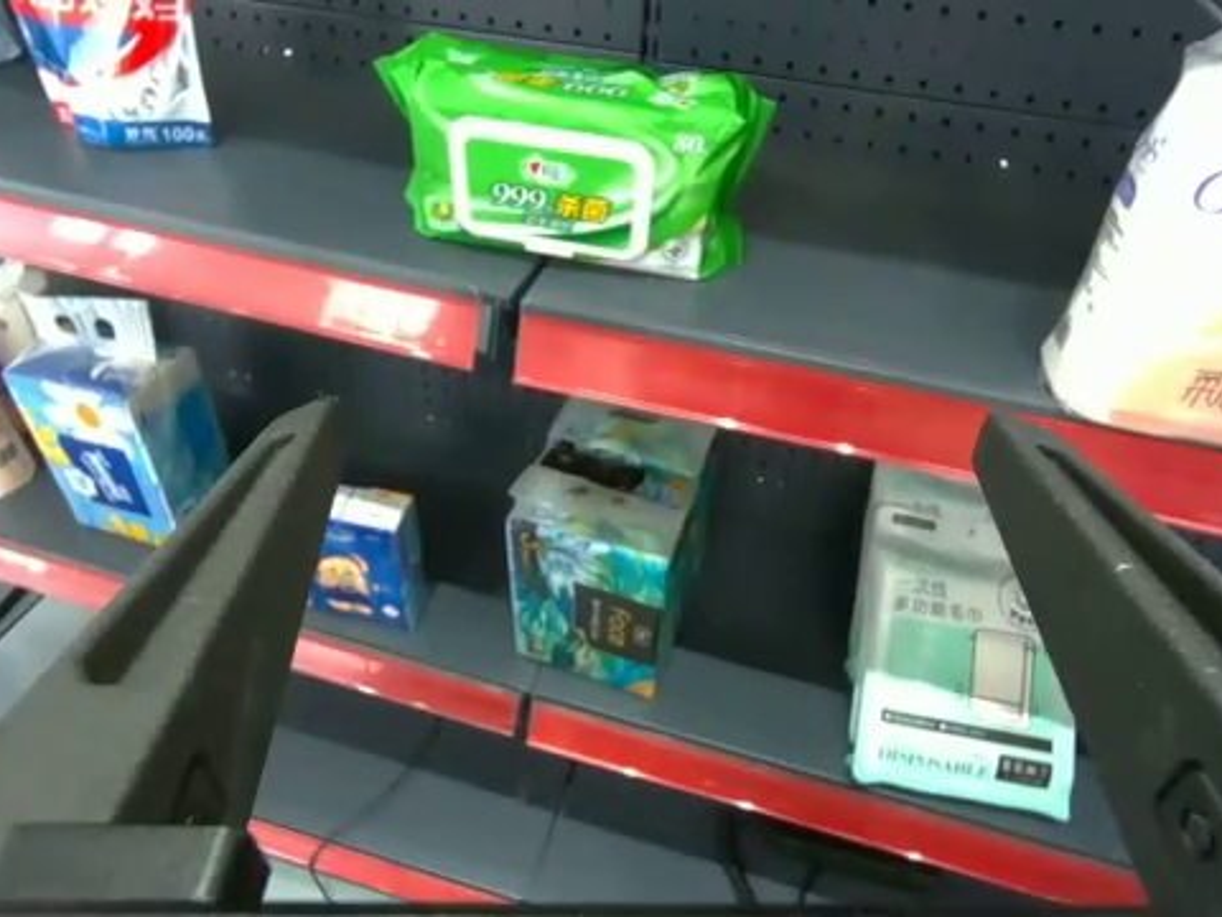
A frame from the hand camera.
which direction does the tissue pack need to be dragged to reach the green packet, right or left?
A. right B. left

A

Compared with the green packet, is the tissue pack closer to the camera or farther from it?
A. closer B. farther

B

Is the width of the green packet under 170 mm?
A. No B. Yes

B

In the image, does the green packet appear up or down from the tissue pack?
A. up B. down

A

